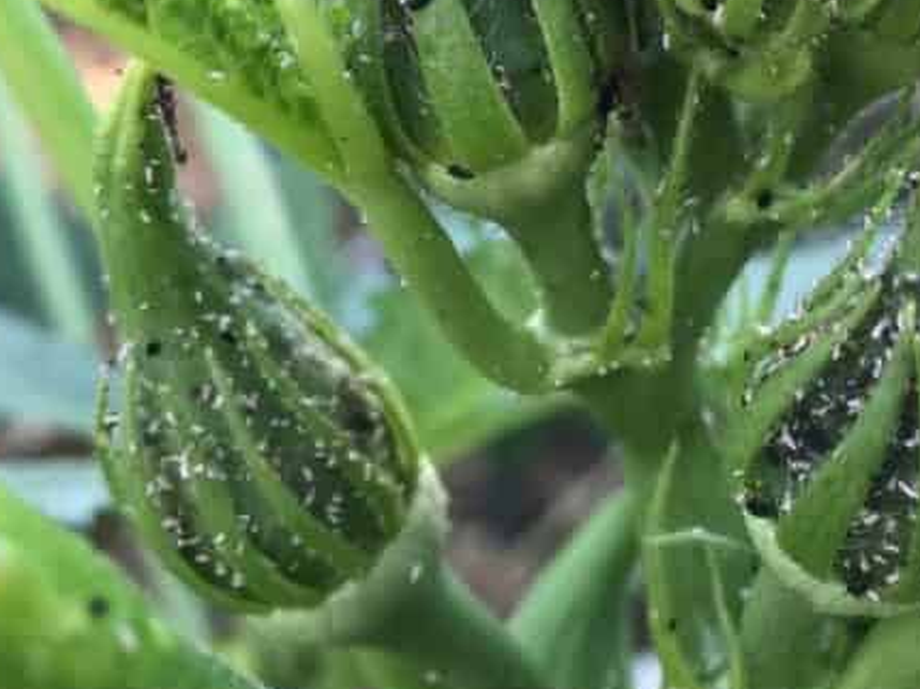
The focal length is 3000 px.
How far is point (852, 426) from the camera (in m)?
0.131
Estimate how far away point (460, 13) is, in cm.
13.1
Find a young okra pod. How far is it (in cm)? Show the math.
Pixel: (236, 396)
Opposite edges: (104, 123), (329, 595)
Size in the image = sqrt((329 - 104)^2 + (595 - 123)^2) = 523 px
Actual size: about 2.3 cm
Depth = focal length * actual size / size in the image = 3000 * 2.3 / 523 = 13.2 cm
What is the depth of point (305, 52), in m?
0.132
